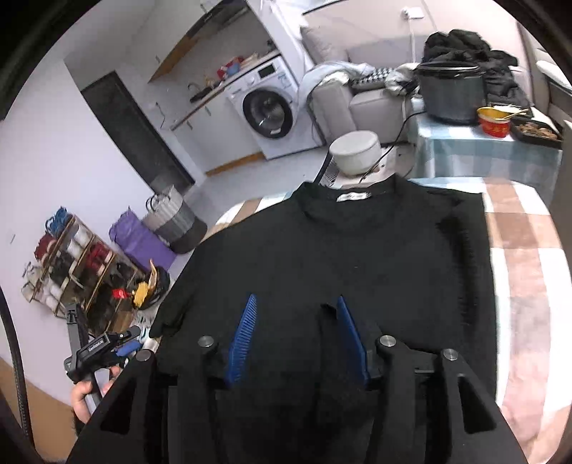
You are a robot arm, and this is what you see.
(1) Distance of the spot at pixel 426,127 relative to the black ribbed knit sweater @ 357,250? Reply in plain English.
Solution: Roughly 677 mm in a straight line.
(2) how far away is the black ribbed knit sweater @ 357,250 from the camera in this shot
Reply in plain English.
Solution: Around 283 mm.
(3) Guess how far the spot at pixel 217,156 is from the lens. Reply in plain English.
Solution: Roughly 2456 mm from the viewpoint.
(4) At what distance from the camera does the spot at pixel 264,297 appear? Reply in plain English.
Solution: Somewhere near 286 mm.
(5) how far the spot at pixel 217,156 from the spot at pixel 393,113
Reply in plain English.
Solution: That's roughly 2090 mm.
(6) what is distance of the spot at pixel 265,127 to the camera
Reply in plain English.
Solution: 1764 mm or so.
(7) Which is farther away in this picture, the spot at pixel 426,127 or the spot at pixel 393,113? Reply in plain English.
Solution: That would be the spot at pixel 393,113.
